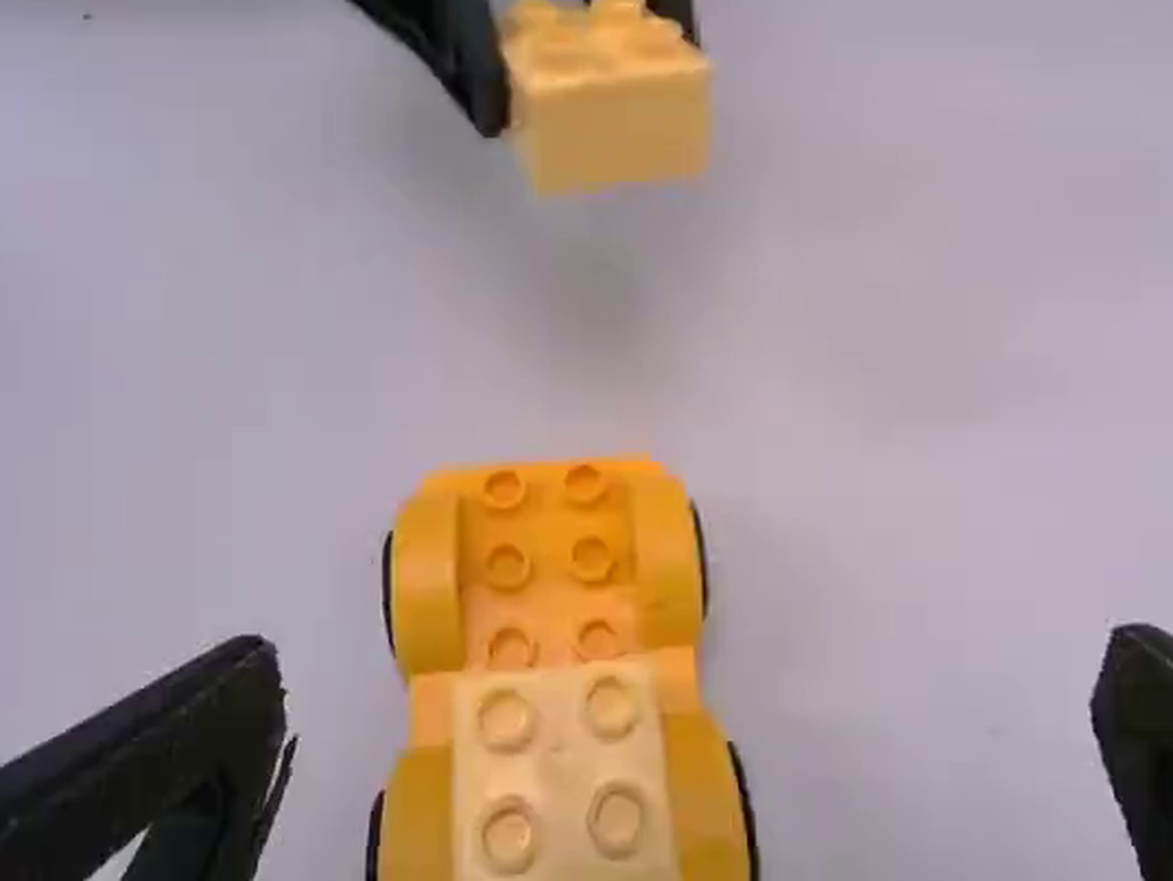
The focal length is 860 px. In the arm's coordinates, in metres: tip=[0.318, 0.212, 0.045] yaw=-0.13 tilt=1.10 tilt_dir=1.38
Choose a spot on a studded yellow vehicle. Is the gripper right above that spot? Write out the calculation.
Studded yellow vehicle: at (566, 755)
Going straight down, the gripper lands at: (659, 770)
Offset right in the image ≈ -0.014 m
Offset up in the image ≈ 0.002 m
Image right, in the arm's axes = (cos(yaw), sin(yaw)) = (cos(-0.13), sin(-0.13)) = (0.992, -0.130)
Image up, in the arm's axes = (-sin(yaw), cos(yaw)) = (0.130, 0.992)
Move = offset right · image right + offset up · image up = -0.014 · (0.992, -0.130) + 0.002 · (0.130, 0.992) = (-0.014, 0.004) m
Goal = tip + move = (0.318, 0.212) + (-0.014, 0.004) = (0.304, 0.216) m
Length of the move = √((-0.014)² + 0.004²) = 0.015 m
Lined up (within 0.02 m)? 0.015 < 0.02, so yes
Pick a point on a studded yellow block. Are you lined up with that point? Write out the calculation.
Studded yellow block: at (610, 84)
Going straight down, the gripper lands at: (659, 770)
Offset right in the image ≈ -0.015 m
Offset up in the image ≈ 0.091 m
Image right, in the arm's axes = (cos(yaw), sin(yaw)) = (cos(-0.13), sin(-0.13)) = (0.992, -0.130)
Image up, in the arm's axes = (-sin(yaw), cos(yaw)) = (0.130, 0.992)
Move = offset right · image right + offset up · image up = -0.015 · (0.992, -0.130) + 0.091 · (0.130, 0.992) = (-0.003, 0.092) m
Goal = tip + move = (0.318, 0.212) + (-0.003, 0.092) = (0.315, 0.304) m
Length of the move = √((-0.003)² + 0.092²) = 0.092 m
Lined up (within 0.02 m)? 0.092 ≥ 0.02, so no
